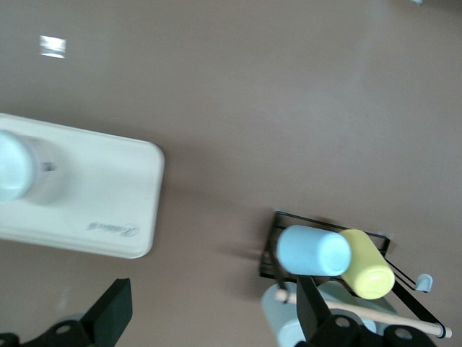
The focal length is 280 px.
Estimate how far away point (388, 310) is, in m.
0.432
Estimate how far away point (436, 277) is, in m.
0.564
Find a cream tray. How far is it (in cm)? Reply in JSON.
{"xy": [109, 202], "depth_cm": 50.7}
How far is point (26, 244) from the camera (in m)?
0.520
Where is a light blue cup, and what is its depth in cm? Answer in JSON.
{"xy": [314, 249], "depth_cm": 36.9}
